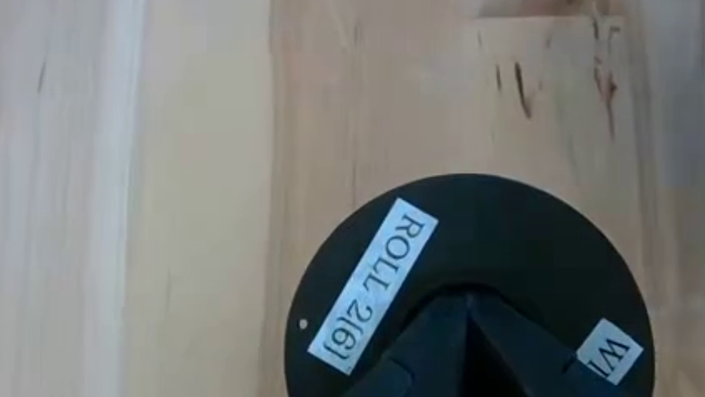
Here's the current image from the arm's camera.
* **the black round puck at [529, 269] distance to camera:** 10.9 cm.
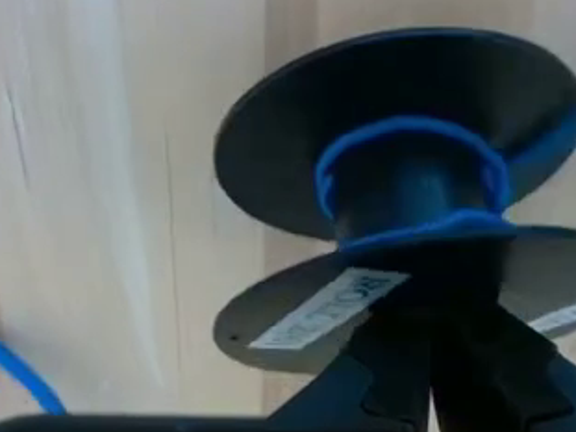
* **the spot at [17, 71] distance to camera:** 14.3 cm.
